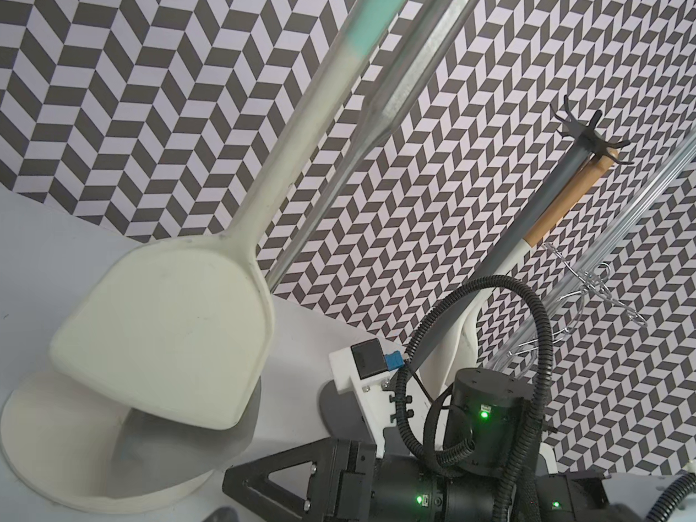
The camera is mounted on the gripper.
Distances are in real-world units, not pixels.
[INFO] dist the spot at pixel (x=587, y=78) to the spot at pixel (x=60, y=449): 79.0 cm
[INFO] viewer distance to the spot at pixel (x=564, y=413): 75.5 cm
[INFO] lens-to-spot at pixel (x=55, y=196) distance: 47.0 cm
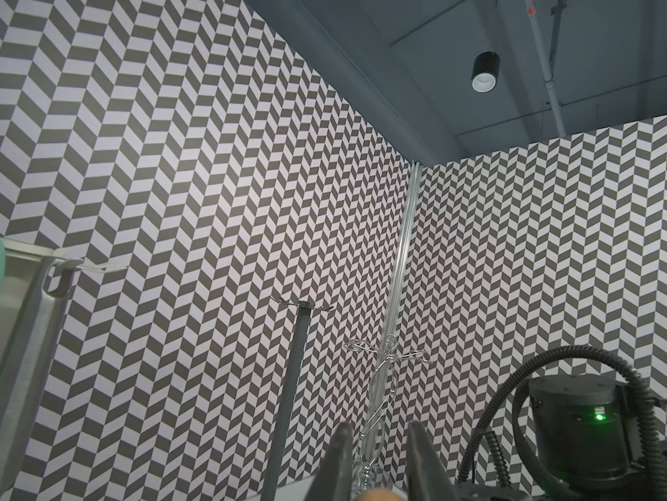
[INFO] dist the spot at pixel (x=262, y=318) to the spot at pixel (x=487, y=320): 57.6 cm
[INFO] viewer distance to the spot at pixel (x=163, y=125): 52.0 cm
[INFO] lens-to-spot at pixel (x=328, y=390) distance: 75.2 cm
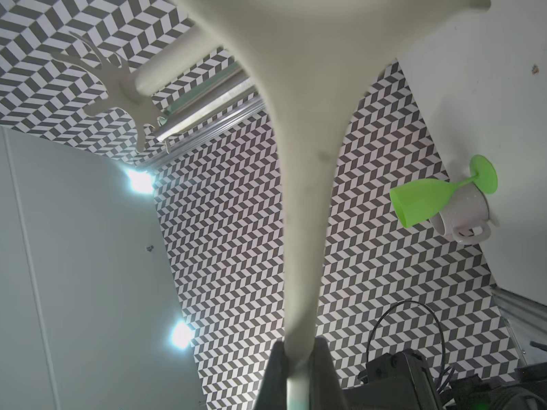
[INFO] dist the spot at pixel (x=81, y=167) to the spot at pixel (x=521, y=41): 93.6 cm
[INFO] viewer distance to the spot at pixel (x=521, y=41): 26.2 cm
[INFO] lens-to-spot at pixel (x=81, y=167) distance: 67.7 cm
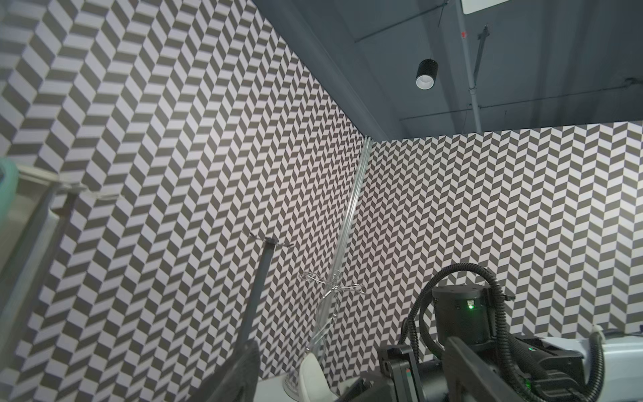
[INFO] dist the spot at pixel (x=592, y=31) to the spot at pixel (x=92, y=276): 295.6 cm
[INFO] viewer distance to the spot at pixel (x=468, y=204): 74.3 cm
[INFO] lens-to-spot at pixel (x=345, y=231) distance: 96.8 cm
